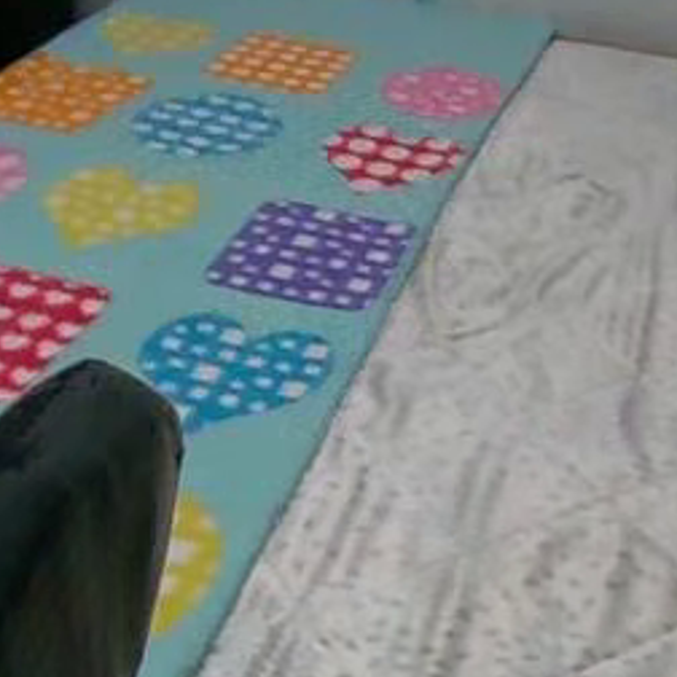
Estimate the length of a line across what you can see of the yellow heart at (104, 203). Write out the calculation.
Actual span ≈ 11.8 cm
Edge pixels: (50, 213), (193, 188)
Span in pixels = √((193 − 50)² + (213 − 188)²) = 145 px
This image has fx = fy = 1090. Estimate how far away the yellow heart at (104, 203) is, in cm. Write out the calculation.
Depth = focal length × actual span / span in pixels = 1090 × 11.8 / 145 = 88.7 cm
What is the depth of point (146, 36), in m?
1.173
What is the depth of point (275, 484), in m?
0.646
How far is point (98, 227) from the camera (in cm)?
86.8
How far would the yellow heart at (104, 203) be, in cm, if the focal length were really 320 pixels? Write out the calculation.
Depth = focal length × actual span / span in pixels = 320 × 11.8 / 145 = 26.0 cm
